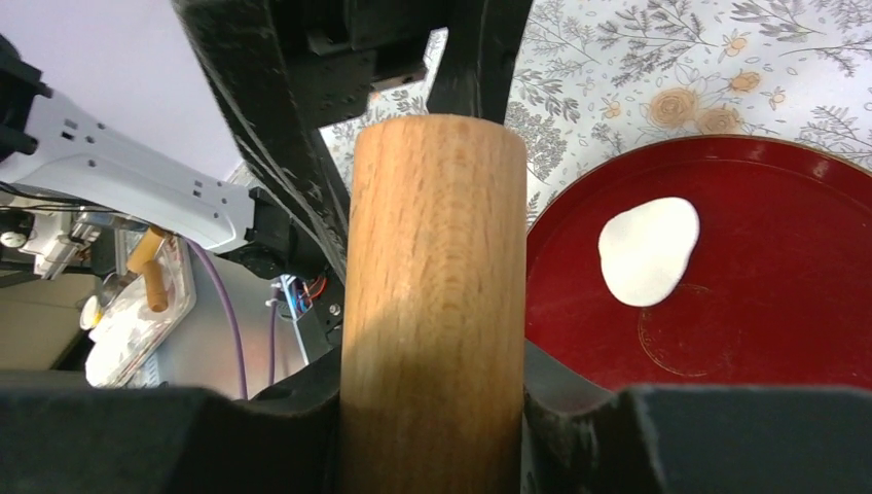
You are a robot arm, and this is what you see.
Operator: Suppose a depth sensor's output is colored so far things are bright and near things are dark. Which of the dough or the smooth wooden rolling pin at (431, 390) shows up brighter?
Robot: the dough
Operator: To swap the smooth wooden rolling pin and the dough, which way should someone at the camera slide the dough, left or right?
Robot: left
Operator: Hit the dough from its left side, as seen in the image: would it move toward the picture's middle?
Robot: no
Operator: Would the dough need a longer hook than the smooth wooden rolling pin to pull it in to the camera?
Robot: yes
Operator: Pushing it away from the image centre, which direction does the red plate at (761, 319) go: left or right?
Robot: right
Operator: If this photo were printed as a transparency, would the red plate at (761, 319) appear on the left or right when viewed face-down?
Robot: left
